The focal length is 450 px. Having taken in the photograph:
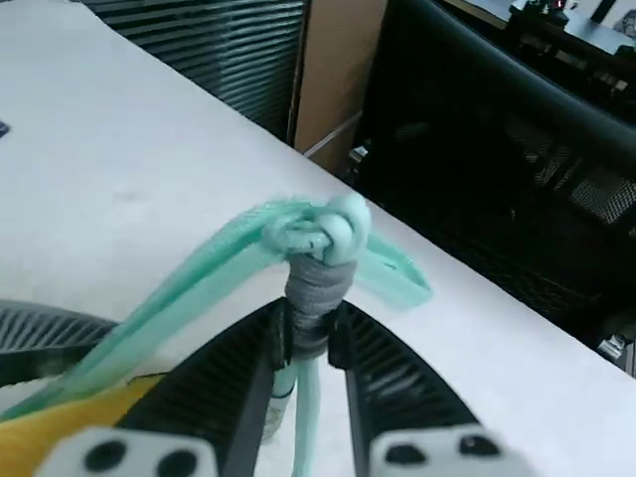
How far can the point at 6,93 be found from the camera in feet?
1.624

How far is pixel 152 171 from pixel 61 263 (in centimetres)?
14.6

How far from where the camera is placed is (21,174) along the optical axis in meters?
0.422

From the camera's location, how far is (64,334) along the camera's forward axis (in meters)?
0.166

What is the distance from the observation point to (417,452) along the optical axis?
0.076 meters

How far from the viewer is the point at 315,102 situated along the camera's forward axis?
1.368 metres

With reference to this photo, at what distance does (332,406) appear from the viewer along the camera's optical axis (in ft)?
1.159

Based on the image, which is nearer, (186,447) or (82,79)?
(186,447)

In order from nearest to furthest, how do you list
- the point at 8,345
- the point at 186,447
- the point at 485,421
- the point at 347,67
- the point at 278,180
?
the point at 186,447
the point at 8,345
the point at 485,421
the point at 278,180
the point at 347,67

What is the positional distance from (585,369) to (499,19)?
4.347 feet

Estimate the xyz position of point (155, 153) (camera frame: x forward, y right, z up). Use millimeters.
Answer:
(500, -192, 95)

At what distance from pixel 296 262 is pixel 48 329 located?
0.337ft

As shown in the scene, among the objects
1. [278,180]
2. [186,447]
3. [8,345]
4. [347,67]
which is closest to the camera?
[186,447]

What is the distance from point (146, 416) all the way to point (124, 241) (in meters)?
0.353

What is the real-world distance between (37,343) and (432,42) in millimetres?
495

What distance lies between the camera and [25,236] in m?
0.379

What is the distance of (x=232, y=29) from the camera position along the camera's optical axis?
1058 millimetres

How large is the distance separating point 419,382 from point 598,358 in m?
0.474

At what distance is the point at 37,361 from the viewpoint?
157 millimetres

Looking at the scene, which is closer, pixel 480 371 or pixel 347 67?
pixel 480 371

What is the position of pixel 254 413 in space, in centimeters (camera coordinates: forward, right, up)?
(10.0, -1.6, -3.9)

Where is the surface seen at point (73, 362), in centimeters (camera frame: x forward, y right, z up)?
(16.5, -9.4, -4.5)

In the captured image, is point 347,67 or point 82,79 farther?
point 347,67
